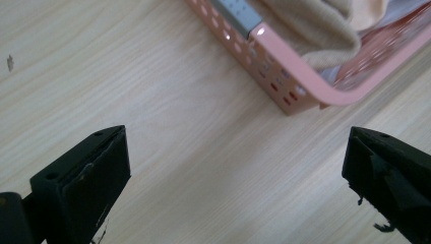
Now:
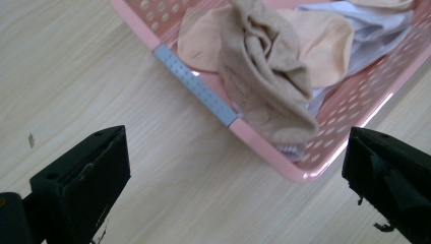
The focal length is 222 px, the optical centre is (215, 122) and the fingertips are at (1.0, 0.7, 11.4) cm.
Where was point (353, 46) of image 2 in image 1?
out of view
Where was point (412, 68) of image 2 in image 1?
out of view
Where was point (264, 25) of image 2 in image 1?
out of view
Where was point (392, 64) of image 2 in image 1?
out of view
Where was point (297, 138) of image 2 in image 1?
[330, 60]
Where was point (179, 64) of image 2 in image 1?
out of view
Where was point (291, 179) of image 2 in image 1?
[326, 102]
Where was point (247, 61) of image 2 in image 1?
out of view
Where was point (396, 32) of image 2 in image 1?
out of view
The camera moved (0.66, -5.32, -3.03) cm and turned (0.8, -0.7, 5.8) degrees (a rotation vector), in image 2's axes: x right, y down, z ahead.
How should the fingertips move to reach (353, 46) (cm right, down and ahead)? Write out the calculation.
In image 1: out of view, so can't triangulate
Depth by eye ≈ 23.2 cm
Right of the camera ≈ 14.6 cm
Down from the camera ≈ -8.0 cm
Offset = (right, down, depth) - fingertips = (14.6, -8.0, 23.2) - (1.0, 0.7, 11.4) = (13.6, -8.7, 11.8) cm
Would closing now pinch that exact spot? no
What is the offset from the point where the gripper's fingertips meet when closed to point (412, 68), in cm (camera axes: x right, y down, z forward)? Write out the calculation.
In image 1: out of view, so can't triangulate
Depth by eye ≈ 15.6 cm
Right of the camera ≈ 14.0 cm
Down from the camera ≈ -3.8 cm
Offset = (right, down, depth) - fingertips = (14.0, -3.8, 15.6) - (1.0, 0.7, 11.4) = (13.0, -4.5, 4.2) cm
Would closing now pinch that exact spot? no
